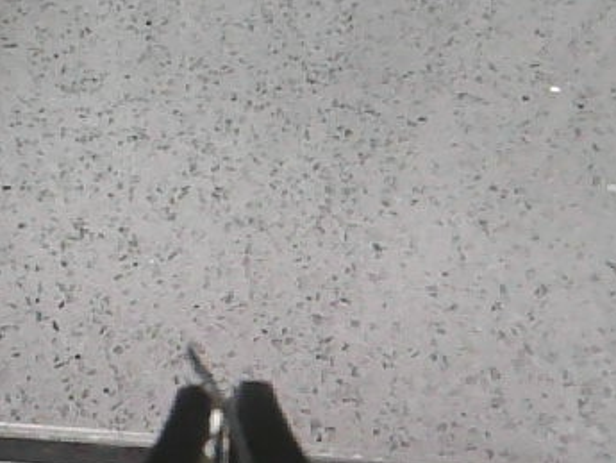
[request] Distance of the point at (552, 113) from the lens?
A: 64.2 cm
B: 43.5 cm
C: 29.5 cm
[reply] C
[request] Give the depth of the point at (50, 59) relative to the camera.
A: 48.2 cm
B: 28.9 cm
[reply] B
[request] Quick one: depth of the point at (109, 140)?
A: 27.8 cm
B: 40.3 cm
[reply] A
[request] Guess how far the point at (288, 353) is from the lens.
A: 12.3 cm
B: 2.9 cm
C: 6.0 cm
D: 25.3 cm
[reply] D
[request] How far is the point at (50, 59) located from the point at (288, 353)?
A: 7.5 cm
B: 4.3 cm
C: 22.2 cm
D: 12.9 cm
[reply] D
